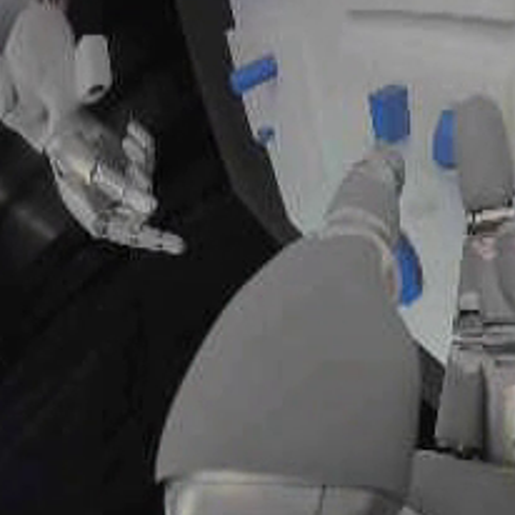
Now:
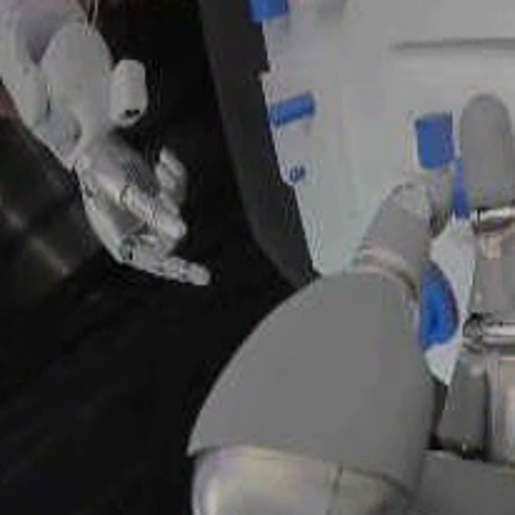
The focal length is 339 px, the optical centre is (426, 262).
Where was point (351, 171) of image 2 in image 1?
[317, 133]
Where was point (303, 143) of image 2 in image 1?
[270, 105]
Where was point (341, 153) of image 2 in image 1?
[306, 116]
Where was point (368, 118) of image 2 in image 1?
[330, 83]
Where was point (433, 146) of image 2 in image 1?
[387, 122]
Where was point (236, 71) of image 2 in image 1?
[204, 27]
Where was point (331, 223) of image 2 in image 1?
[302, 182]
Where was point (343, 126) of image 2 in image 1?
[307, 89]
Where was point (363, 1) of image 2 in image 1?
out of view
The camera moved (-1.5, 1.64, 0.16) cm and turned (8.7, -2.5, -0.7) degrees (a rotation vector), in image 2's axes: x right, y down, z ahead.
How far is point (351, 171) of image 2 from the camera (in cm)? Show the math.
Match in image 1: (317, 133)
Lens distortion: too large to triangulate
Depth ≈ 28.1 cm
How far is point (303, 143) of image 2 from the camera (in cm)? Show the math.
Match in image 1: (270, 105)
Lens distortion: too large to triangulate
Depth ≈ 30.9 cm
